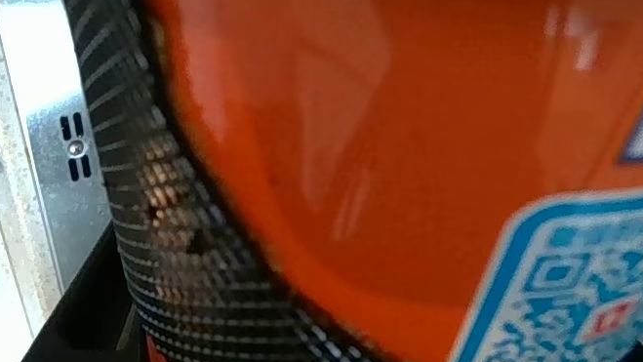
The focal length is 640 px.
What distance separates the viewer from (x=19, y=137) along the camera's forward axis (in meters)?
0.372

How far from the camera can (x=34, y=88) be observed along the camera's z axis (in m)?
0.360

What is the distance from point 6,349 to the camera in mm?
545

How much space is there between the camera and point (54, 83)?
36.3 cm

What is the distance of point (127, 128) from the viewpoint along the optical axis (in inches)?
2.38

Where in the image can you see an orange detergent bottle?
[416,80]

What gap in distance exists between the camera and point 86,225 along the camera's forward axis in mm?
424

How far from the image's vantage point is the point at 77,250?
1.413 ft

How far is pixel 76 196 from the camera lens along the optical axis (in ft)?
1.339
